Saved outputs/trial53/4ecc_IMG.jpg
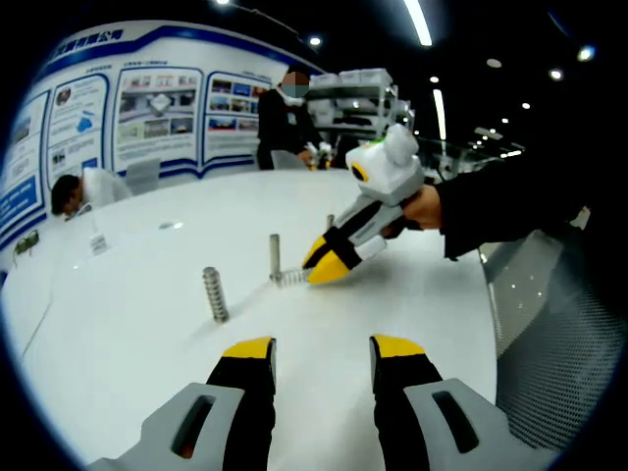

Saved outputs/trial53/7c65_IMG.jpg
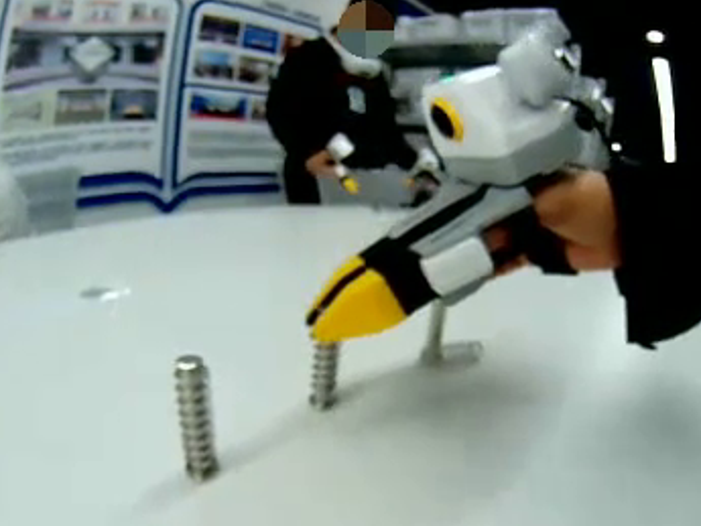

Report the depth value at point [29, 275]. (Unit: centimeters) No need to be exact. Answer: Roughly 49 centimetres.
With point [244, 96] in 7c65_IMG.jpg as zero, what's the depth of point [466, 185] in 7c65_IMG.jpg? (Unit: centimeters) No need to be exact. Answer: Roughly -212 centimetres.
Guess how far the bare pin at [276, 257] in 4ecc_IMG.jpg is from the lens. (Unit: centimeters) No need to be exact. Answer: Roughly 24 centimetres.
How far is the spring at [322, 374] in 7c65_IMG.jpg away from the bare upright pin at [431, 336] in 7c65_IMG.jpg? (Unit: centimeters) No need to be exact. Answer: Roughly 11 centimetres.
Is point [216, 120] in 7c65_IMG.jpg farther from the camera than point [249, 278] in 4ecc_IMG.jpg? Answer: Yes.
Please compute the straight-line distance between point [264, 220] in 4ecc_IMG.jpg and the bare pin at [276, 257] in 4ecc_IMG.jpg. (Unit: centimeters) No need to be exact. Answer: Roughly 22 centimetres.
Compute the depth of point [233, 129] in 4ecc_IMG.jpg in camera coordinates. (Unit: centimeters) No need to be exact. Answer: Roughly 204 centimetres.
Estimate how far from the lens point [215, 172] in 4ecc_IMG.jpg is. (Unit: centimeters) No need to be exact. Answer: Roughly 209 centimetres.
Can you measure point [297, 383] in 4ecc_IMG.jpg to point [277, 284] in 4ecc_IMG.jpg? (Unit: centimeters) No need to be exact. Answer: Roughly 13 centimetres.
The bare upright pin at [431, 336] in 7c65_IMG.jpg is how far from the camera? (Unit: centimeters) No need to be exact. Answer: Roughly 32 centimetres.
